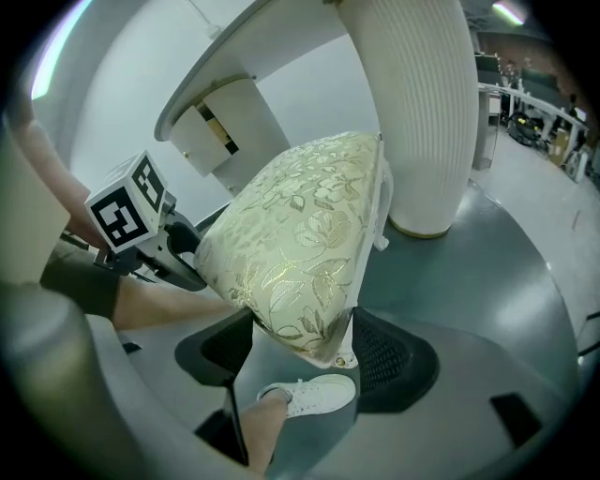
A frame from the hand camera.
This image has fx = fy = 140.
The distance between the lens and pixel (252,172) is 532 millimeters.
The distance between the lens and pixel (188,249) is 214 millimeters.
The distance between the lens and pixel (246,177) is 540 millimeters.
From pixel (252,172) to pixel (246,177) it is 35 millimeters.
